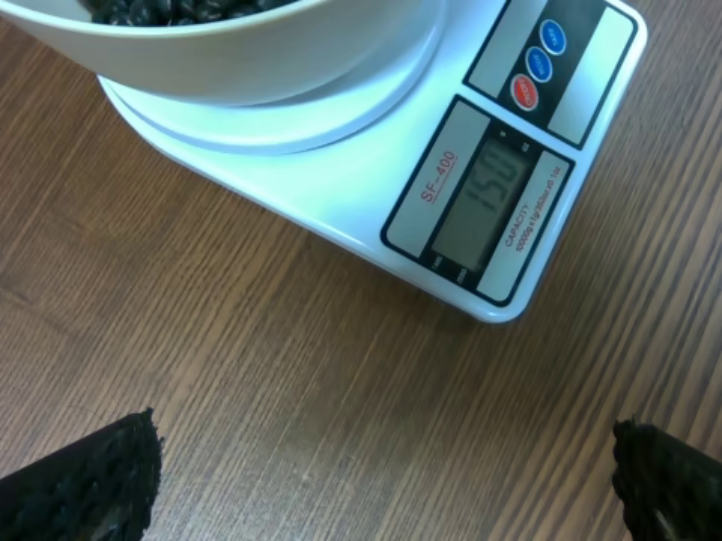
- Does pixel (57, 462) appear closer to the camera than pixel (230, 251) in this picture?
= Yes.
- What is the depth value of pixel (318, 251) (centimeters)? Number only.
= 20.5
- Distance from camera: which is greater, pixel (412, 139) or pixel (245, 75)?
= pixel (412, 139)
